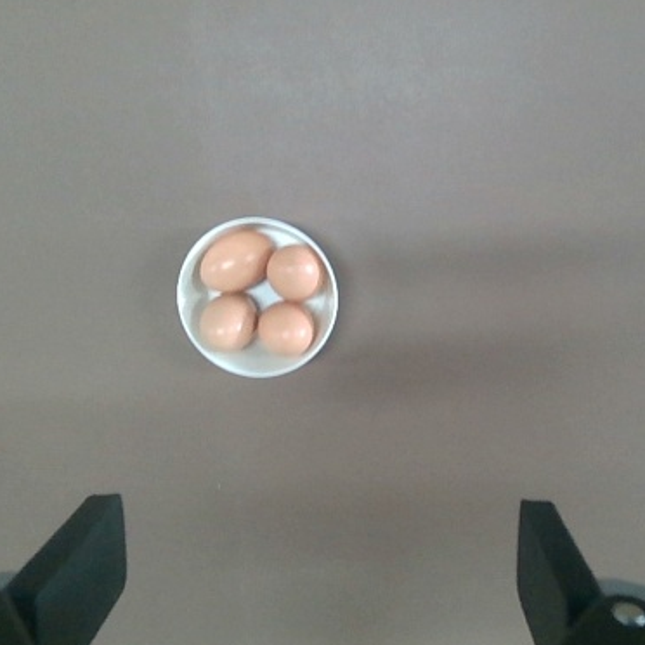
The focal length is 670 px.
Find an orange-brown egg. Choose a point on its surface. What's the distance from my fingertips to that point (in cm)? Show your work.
Where the fingertips would meet: at (327, 515), depth ≈ 16.4 cm
Orange-brown egg: at (226, 325), depth ≈ 49.4 cm
Forward = object depth - fingertip depth = 49.4 - 16.4 = 33.0 cm
Right of the fingertips ≈ -9.6 cm
Down from the fingertips ≈ -2.0 cm
Total distance = √(forward² + right² + down²) = √(33.0² + (-9.6)² + (-2.0)²) = 34.4 cm
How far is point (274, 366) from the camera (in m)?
0.51
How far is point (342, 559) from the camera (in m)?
0.57
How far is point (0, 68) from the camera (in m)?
0.52
